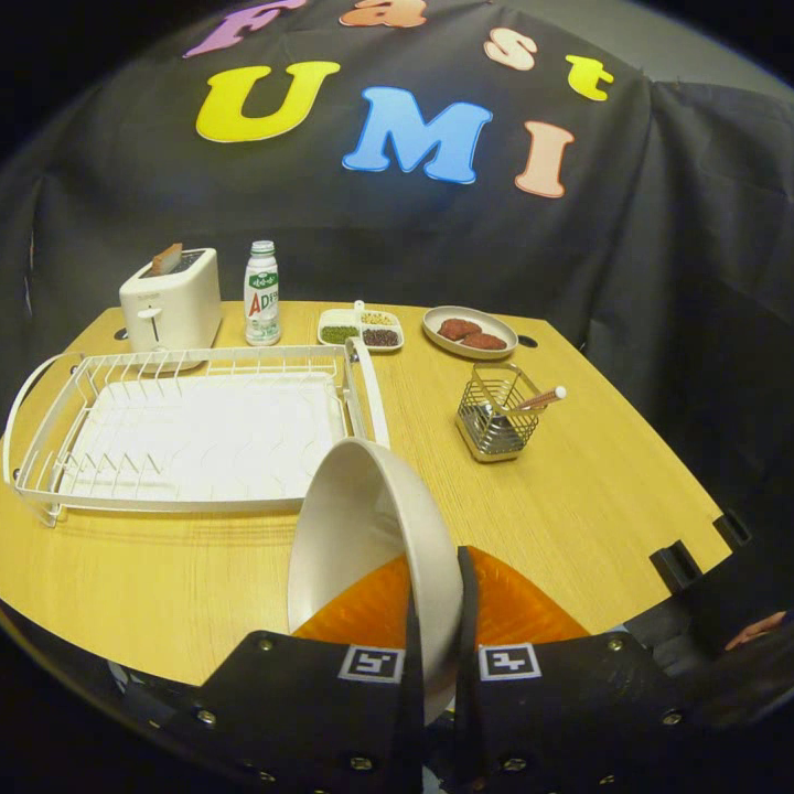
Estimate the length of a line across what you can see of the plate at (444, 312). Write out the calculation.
Actual span ≈ 19.7 cm
Edge pixels: (424, 319), (515, 347)
Span in the image = √((515 - 424)² + (347 - 319)²) = 95 px
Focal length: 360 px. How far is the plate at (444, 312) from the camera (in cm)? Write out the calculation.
Distance from the camera = focal length × actual span / span in the image = 360 × 19.7 / 95 = 74.7 cm
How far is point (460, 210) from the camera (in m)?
0.812
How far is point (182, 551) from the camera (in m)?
0.249
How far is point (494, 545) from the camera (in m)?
0.353
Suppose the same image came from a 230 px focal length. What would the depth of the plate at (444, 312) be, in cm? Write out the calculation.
Distance from the camera = focal length × actual span / span in the image = 230 × 19.7 / 95 = 47.7 cm
